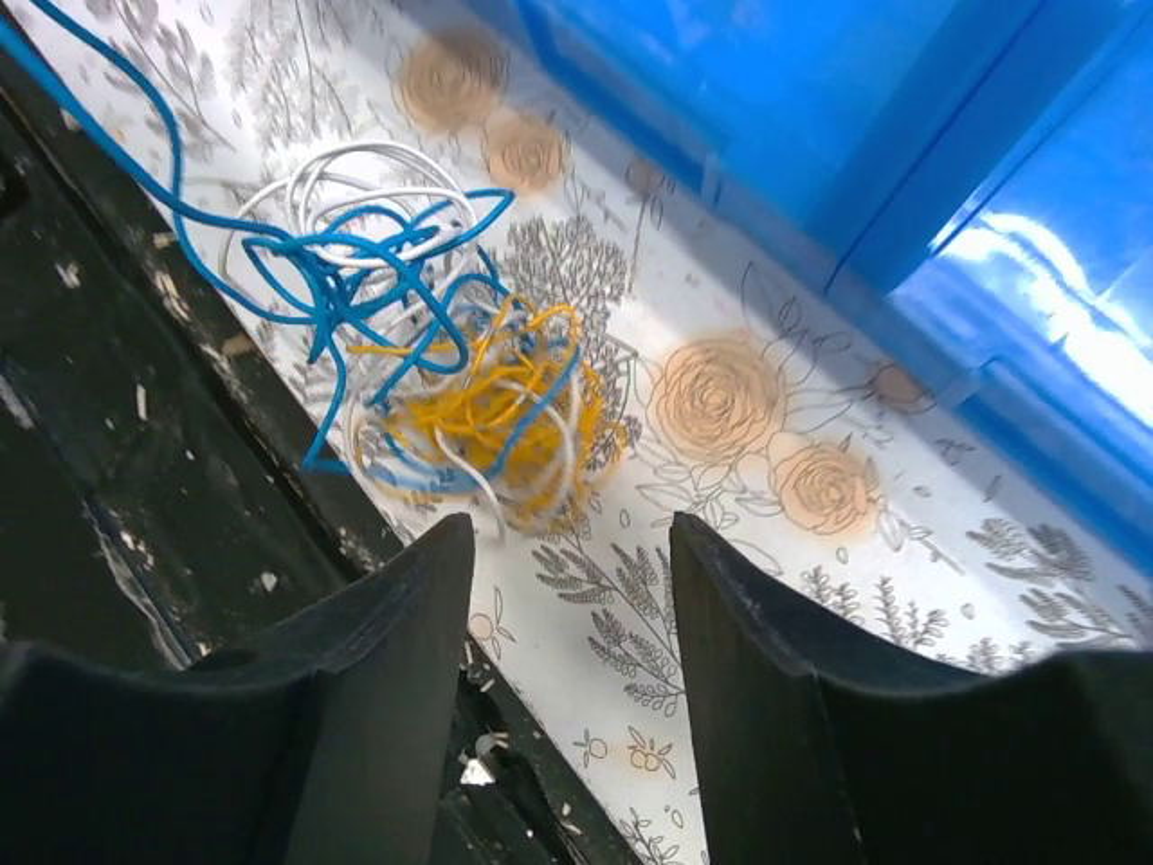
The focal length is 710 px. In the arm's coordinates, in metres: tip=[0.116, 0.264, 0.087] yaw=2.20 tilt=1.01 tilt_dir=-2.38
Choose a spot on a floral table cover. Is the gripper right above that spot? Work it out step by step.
Floral table cover: at (775, 427)
Where the gripper would land: (620, 531)
Offset right in the image ≈ 0.047 m
Offset up in the image ≈ 0.031 m
Image right, in the arm's axes = (cos(yaw), sin(yaw)) = (cos(2.20), sin(2.20)) = (-0.589, 0.808)
Image up, in the arm's axes = (-sin(yaw), cos(yaw)) = (-0.808, -0.589)
Move = offset right · image right + offset up · image up = 0.047 · (-0.589, 0.808) + 0.031 · (-0.808, -0.589) = (-0.053, 0.020) m
Goal = tip + move = (0.116, 0.264) + (-0.053, 0.020) = (0.063, 0.284) m
Distance to move = √((-0.053)² + 0.020²) = 0.057 m
Lined up (within 0.02 m)? 0.057 ≥ 0.02, so no
